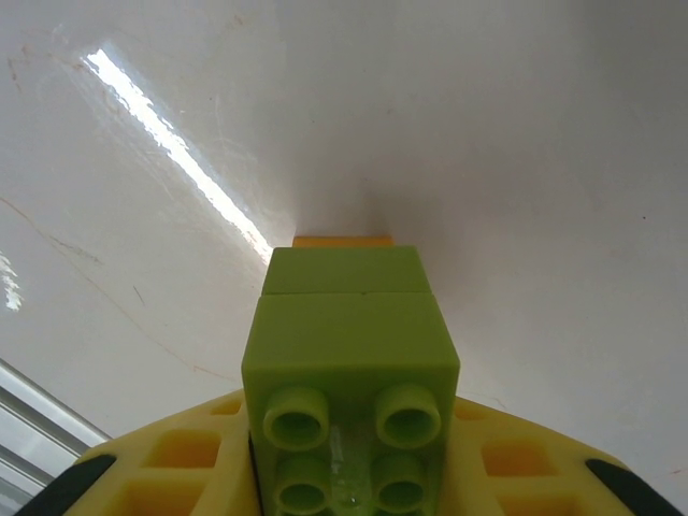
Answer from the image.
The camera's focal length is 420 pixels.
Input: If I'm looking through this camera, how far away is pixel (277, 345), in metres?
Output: Somewhere near 0.069 m.
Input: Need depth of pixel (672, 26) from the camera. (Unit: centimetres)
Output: About 10.3 cm.
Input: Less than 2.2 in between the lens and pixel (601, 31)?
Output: nope
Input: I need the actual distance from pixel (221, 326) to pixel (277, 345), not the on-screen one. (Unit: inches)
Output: About 3.4 in apart.
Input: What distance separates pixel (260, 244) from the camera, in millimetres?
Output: I'd say 132 mm.
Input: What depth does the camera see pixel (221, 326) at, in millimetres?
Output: Approximately 148 mm.
